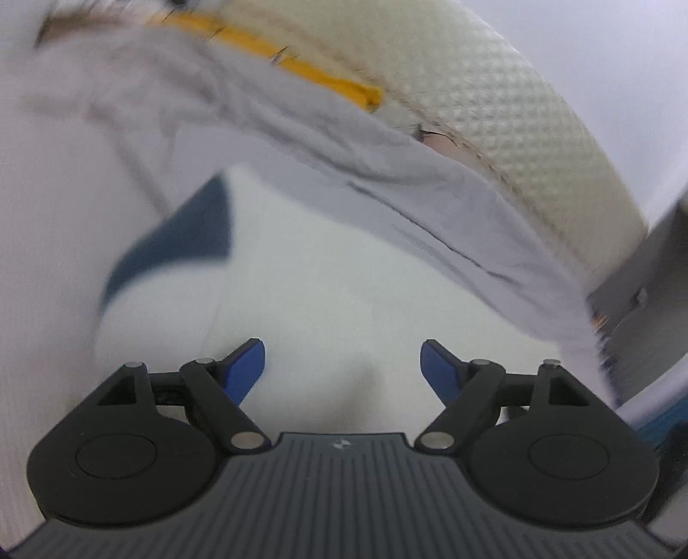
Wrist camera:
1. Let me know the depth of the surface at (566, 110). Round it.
From where the picture was taken, the surface at (566, 110) is about 0.76 meters away.
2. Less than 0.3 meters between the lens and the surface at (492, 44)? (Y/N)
N
